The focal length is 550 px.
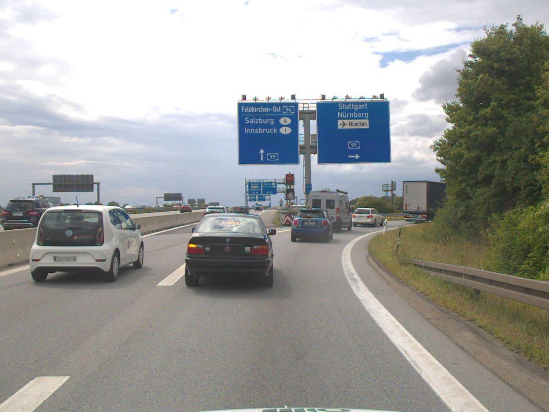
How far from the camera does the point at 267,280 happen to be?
33.5 feet

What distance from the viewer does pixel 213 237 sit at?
9556 mm

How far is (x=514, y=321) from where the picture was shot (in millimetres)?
7131

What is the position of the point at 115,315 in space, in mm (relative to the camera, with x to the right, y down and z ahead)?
(-2183, 1434, 7642)

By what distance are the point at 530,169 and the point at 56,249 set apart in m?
16.7

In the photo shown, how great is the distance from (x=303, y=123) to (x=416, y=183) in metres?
12.5

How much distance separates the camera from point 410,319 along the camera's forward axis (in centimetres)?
763

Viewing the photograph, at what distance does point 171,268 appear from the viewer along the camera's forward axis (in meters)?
13.5

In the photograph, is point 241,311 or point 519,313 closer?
point 519,313

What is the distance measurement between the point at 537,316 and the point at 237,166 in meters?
45.4

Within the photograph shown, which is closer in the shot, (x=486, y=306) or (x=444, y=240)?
(x=486, y=306)

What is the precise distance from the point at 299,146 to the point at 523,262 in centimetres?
3863

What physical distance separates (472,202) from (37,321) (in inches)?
692

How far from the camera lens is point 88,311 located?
25.8 ft

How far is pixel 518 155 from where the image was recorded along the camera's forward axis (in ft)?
66.0

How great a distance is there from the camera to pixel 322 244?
2298 cm

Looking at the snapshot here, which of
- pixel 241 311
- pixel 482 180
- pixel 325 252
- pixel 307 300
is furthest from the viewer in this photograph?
pixel 482 180

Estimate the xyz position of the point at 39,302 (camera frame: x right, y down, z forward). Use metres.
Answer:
(-3.66, 1.44, 8.67)

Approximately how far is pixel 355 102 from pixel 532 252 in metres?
40.2

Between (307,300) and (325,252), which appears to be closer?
(307,300)

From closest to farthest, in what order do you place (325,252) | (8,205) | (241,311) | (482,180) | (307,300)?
(241,311)
(307,300)
(325,252)
(482,180)
(8,205)

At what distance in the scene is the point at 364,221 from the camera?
146 feet

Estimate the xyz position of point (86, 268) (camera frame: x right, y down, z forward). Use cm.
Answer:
(-335, 106, 990)
